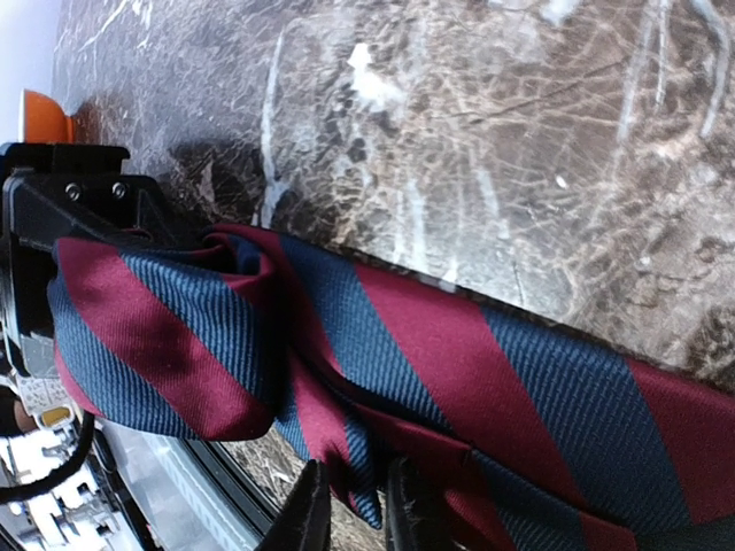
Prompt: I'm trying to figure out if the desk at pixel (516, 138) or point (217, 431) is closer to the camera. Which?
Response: the desk at pixel (516, 138)

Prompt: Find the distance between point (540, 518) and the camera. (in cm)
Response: approximately 6.6 cm

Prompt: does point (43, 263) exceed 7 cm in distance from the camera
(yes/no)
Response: yes

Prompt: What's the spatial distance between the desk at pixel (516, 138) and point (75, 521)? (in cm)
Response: approximately 341.4 cm

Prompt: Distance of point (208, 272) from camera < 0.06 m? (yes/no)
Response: no

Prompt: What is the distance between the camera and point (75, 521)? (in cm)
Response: approximately 200.0 cm

